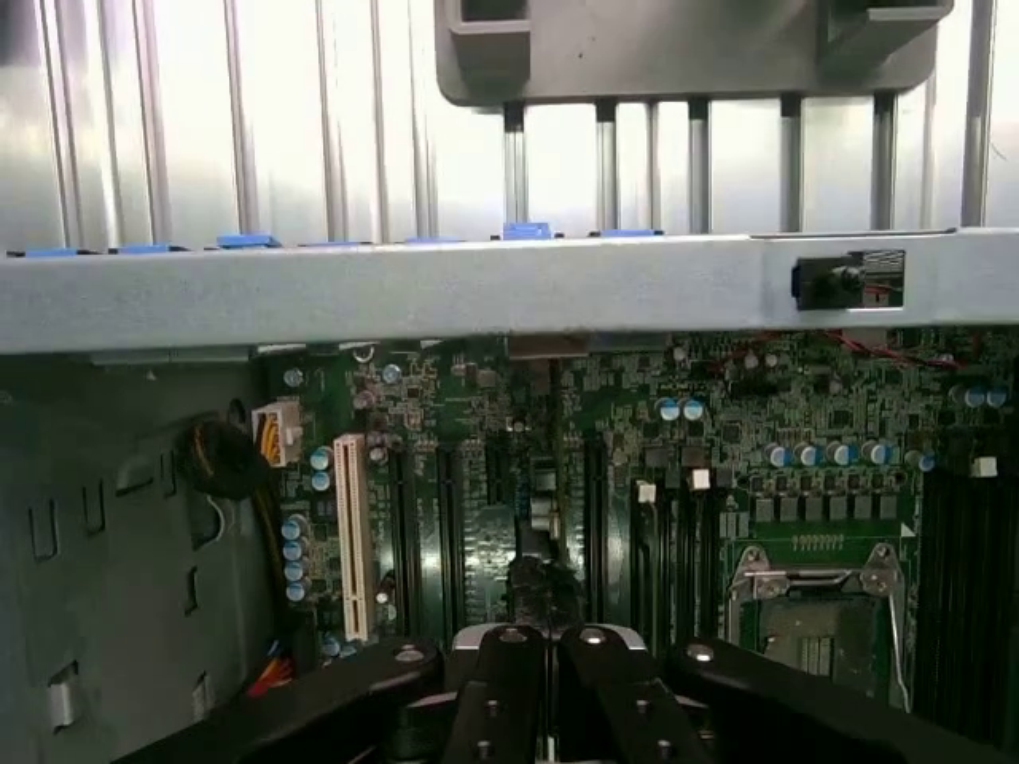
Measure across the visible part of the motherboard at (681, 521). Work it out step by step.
Physical span ≈ 27.2 cm
Edges: (283, 527), (924, 518)
Span in the image = √((924 - 283)² + (527 - 518)²) = 641 px
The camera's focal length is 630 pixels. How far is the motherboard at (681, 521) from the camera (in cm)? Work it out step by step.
Depth = focal length × physical span / span in the image = 630 × 27.2 / 641 = 26.7 cm
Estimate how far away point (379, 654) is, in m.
0.100
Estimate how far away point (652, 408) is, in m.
0.262
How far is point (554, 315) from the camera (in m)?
0.110
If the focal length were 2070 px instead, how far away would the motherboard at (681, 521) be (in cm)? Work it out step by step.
Depth = focal length × physical span / span in the image = 2070 × 27.2 / 641 = 87.8 cm
